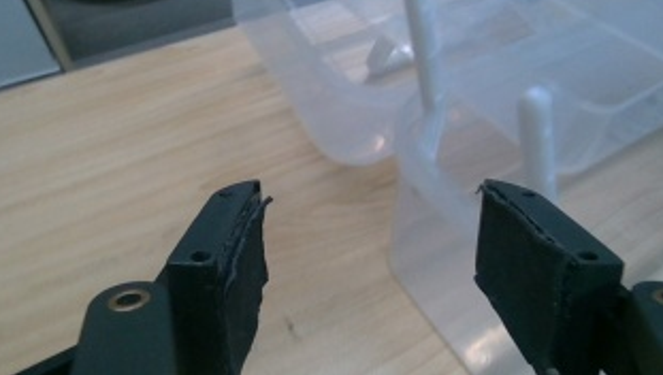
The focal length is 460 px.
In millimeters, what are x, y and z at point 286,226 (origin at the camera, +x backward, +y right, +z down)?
(-293, -28, 25)

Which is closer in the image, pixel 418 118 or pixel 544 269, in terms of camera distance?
pixel 544 269

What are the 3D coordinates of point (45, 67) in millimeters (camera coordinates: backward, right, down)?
(-1263, -791, -334)

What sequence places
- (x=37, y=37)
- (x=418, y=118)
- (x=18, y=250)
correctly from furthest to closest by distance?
1. (x=37, y=37)
2. (x=18, y=250)
3. (x=418, y=118)

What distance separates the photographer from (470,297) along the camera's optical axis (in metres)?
0.261

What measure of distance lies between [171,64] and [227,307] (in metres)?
0.375

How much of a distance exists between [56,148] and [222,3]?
1496mm

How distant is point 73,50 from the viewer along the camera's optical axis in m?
1.471

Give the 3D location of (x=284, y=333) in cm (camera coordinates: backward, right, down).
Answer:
(-24.7, -2.5, 7.8)

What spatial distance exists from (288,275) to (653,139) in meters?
0.293

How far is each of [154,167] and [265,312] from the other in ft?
0.458

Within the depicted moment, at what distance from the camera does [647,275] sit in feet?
0.889

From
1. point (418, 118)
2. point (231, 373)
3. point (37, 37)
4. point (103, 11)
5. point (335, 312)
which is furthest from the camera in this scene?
point (103, 11)

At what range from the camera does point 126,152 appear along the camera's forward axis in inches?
13.12

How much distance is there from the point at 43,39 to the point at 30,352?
1.250 meters

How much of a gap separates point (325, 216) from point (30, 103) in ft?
0.861

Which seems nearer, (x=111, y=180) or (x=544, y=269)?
(x=544, y=269)

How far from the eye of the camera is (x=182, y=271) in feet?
0.230

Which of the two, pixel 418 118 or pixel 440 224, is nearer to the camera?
pixel 418 118

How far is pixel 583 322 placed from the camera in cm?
7.3

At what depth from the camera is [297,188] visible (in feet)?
1.030

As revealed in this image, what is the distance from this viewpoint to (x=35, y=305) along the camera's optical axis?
254 millimetres

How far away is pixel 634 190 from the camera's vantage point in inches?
12.41
